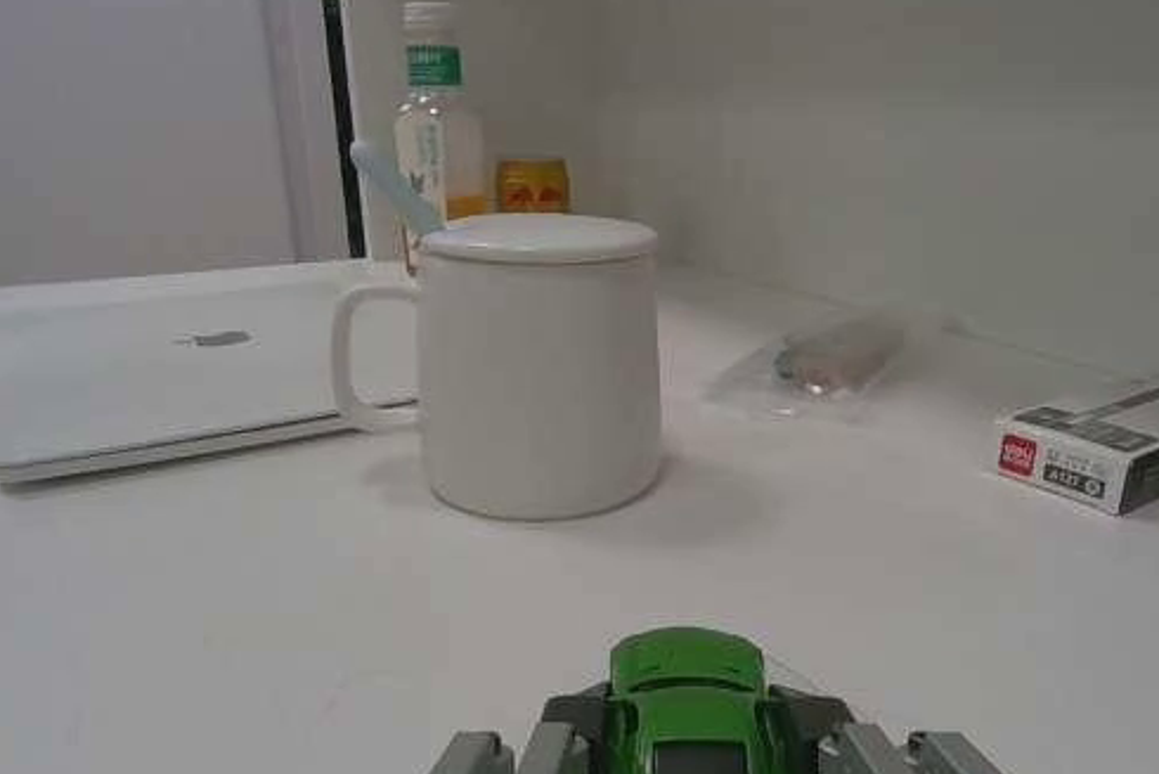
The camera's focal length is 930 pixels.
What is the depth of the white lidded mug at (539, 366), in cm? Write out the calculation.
True size ≈ 11.8 cm
Edges: (332, 371), (655, 364)
Apparent size = √((655 - 332)² + (371 - 364)²) = 323 px
Depth = focal length · true size / apparent size = 930 · 11.8 / 323 = 34.0 cm
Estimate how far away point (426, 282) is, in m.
0.318
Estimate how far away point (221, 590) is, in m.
0.285
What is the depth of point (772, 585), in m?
0.293
